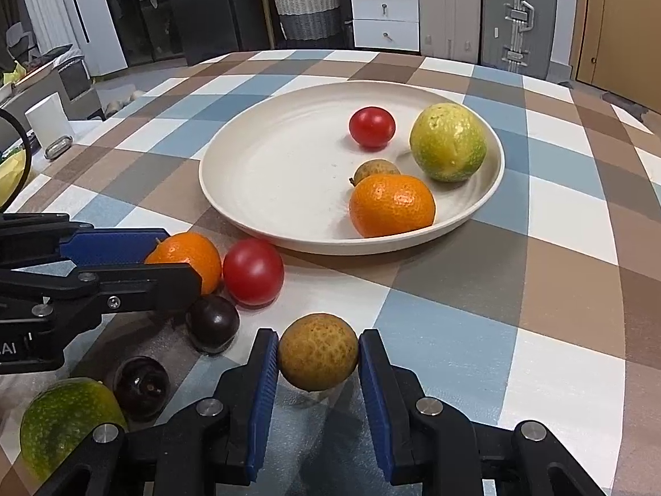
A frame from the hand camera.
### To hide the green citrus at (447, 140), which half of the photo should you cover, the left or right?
Right

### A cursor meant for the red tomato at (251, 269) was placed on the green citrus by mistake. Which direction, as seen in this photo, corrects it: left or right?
Left

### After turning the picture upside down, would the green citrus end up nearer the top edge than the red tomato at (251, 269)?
No

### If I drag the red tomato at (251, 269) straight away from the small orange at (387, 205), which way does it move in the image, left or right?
Left

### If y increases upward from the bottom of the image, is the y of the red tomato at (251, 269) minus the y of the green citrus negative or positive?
Negative

